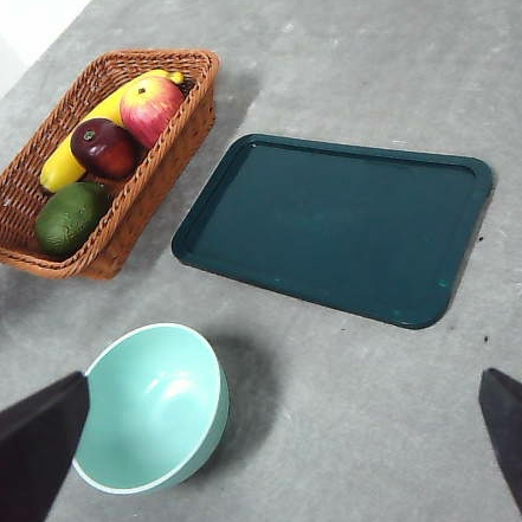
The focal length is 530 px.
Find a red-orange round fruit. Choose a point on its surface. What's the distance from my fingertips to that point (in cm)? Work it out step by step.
Where the fingertips would meet: pixel (288, 387), depth: about 12.3 cm
Red-orange round fruit: pixel (150, 107), depth: about 54.4 cm
Forward = object depth - fingertip depth = 54.4 - 12.3 = 42.1 cm
Right of the fingertips: about -13.6 cm
Down from the fingertips: about -18.4 cm
Distance = sqrt(forward^2 + right^2 + down^2) = sqrt(42.1^2 + (-13.6)^2 + (-18.4)^2) = 47.9 cm
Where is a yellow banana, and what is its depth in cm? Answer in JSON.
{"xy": [62, 166], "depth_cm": 57.0}
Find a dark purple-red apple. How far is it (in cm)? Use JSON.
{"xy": [105, 147], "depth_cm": 54.6}
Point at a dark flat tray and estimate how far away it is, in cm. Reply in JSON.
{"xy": [340, 225], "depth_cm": 46.6}
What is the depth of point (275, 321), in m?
0.438
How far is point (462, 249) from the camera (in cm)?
40.8
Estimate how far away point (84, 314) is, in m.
0.514
